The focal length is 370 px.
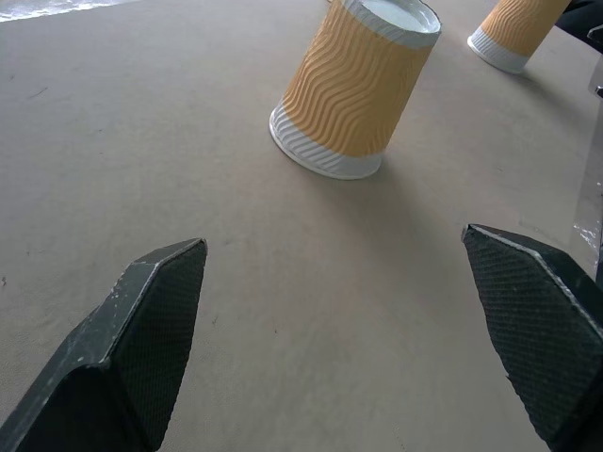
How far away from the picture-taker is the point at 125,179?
0.532 ft

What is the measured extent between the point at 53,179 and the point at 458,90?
1.051 feet

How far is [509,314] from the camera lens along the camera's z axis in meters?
0.080

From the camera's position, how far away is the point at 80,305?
0.410 ft

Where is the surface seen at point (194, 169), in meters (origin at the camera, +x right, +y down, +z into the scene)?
(-0.051, -0.027, 0.179)

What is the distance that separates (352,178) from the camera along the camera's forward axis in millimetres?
213

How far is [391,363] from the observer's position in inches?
5.93

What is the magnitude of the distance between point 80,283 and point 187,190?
0.060 m

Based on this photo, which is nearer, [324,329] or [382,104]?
[324,329]

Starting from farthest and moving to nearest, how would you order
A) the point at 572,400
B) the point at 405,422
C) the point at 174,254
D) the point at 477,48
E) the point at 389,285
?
the point at 477,48 → the point at 389,285 → the point at 405,422 → the point at 174,254 → the point at 572,400

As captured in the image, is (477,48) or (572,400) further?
(477,48)

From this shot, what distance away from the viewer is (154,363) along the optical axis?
70 mm

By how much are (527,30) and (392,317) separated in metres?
0.362

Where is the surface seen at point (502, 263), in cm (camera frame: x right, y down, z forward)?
(4.5, 0.8, 8.3)

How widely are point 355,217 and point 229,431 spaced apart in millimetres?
117

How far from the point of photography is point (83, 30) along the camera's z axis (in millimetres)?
214

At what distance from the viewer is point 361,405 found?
13.7 centimetres

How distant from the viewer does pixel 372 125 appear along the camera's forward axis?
194 mm

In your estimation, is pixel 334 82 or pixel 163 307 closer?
pixel 163 307

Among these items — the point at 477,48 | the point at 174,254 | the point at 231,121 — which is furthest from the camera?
the point at 477,48

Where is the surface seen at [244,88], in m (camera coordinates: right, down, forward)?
(-0.036, -0.086, 0.234)

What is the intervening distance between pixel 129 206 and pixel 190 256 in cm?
7.9

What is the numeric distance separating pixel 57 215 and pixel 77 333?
10.0 cm
